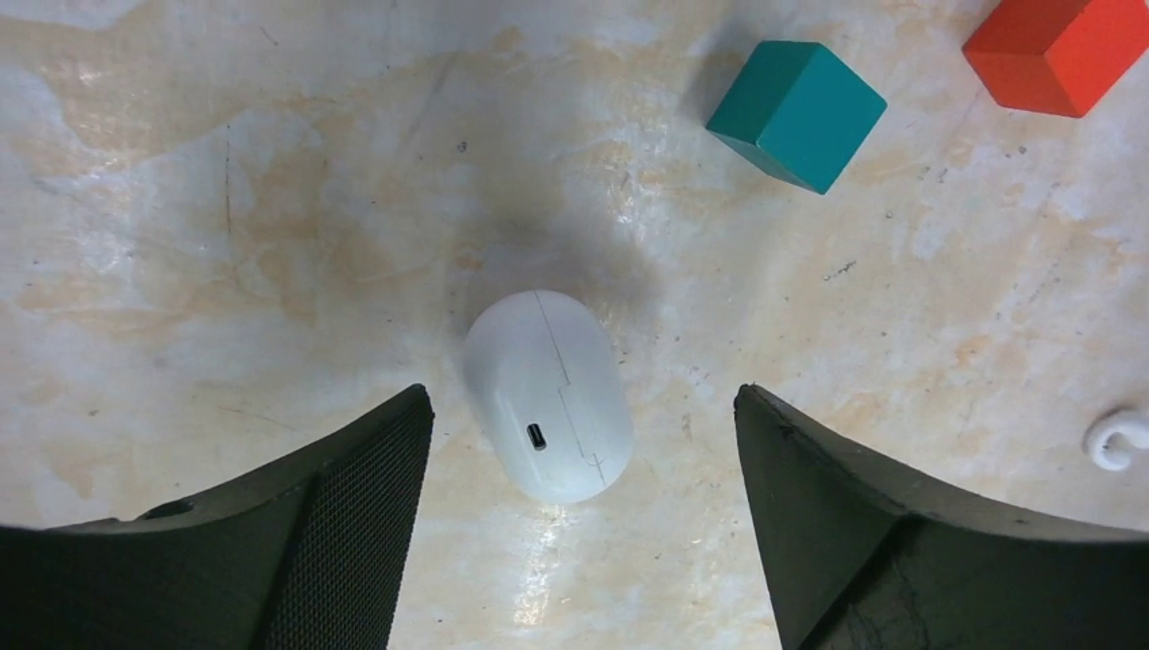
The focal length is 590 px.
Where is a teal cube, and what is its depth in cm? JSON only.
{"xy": [800, 111], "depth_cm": 13.0}
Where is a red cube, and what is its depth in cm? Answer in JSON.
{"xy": [1050, 48], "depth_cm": 13.8}
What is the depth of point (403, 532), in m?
0.123
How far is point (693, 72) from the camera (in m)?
0.145
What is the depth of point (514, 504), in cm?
19.4
